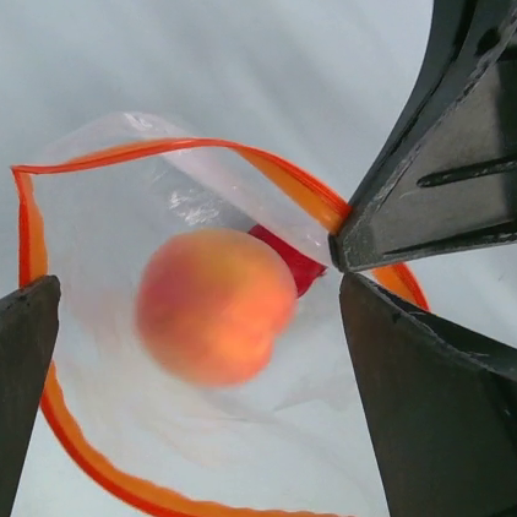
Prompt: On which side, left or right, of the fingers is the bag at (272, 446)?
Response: right

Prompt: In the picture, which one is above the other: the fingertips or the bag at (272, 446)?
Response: the fingertips

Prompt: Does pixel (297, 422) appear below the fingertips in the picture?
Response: yes

